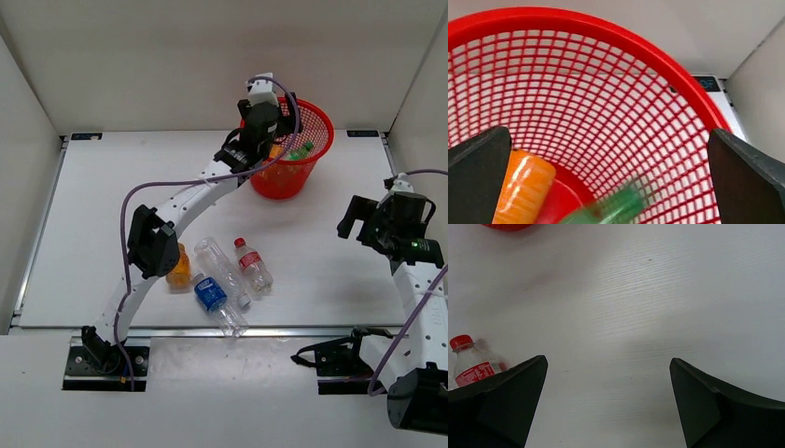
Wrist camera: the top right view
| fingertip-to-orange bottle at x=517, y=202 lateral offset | 9.7 centimetres to the left |
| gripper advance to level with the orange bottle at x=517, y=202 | 6.1 centimetres |
